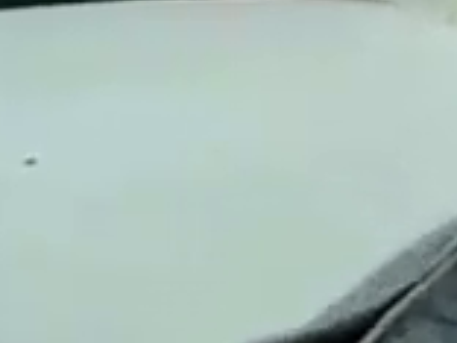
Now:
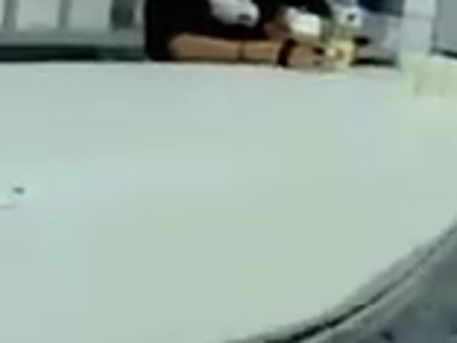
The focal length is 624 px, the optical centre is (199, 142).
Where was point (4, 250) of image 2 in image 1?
[18, 231]
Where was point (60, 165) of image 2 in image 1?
[79, 128]
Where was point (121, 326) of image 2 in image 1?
[124, 314]
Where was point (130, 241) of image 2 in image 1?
[141, 215]
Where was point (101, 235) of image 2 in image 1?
[113, 210]
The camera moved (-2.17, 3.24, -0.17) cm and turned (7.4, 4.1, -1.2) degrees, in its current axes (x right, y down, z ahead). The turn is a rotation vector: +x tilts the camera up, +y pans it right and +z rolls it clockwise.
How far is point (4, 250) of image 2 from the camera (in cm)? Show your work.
In image 1: (18, 231)
Lens distortion: too large to triangulate
Depth by eye: about 32.8 cm
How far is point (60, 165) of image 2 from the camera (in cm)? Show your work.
In image 1: (79, 128)
Lens distortion: small
Corrected for the turn = (79, 128) rotated by (-7.4, -4.1, 1.2) degrees = (31, 206)
Shift in y = 206 - 165 = 41 px
Pixels from centre = 206 - 142 = 64 px
Depth = (focal length * move down - pixels from centre * move ahead) / shift = (624 * 3.24 - 64 * (-0.17)) / 41 = (2021.76 - (-10.88)) / 41 = 2032.64 / 41 = 49.6 cm
